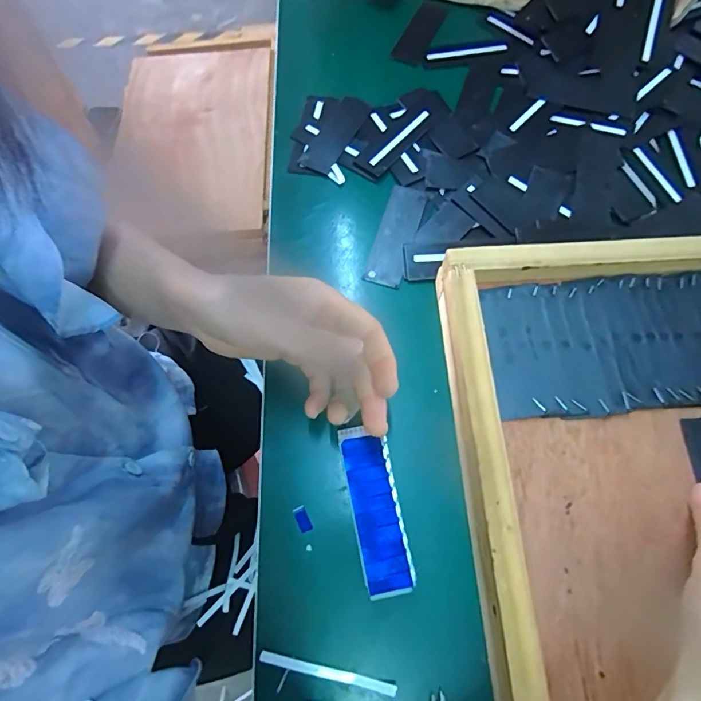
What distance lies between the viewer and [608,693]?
0.735 feet

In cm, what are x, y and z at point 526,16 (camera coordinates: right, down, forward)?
(17.7, -33.5, 44.6)

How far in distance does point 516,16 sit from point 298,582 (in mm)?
555

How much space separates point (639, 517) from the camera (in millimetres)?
257

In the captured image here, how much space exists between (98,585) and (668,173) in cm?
51.6

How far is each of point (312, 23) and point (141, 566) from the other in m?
0.536

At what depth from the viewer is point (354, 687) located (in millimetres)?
249

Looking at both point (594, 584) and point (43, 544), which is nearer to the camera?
point (43, 544)

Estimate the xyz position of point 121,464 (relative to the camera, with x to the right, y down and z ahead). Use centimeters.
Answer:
(-16.0, 8.0, 31.1)

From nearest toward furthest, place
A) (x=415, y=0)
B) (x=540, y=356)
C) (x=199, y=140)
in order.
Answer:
1. (x=540, y=356)
2. (x=415, y=0)
3. (x=199, y=140)

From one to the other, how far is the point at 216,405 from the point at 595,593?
52.7cm

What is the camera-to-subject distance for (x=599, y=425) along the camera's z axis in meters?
0.278

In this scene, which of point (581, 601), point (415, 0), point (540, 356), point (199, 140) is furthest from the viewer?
point (199, 140)

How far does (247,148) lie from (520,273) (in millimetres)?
739

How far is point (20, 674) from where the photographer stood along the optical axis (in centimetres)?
15.7

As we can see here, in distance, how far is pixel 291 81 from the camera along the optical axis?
1.424ft

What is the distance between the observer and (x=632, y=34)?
0.424m

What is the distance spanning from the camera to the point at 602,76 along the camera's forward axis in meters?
0.412

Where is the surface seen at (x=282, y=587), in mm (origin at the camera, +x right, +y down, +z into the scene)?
(-42, 145, 272)

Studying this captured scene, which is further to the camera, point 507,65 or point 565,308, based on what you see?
point 507,65

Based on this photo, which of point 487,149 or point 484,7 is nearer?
point 487,149

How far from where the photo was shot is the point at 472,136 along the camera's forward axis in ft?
1.311

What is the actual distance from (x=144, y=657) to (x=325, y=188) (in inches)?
13.54
